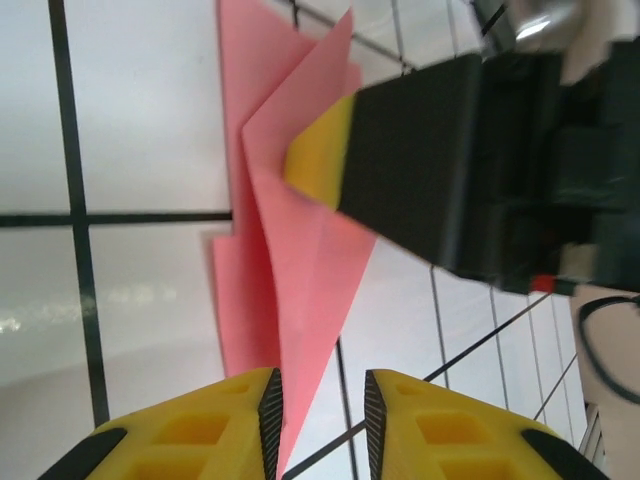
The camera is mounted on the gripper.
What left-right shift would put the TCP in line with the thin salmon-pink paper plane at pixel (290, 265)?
Left 1.3 cm.
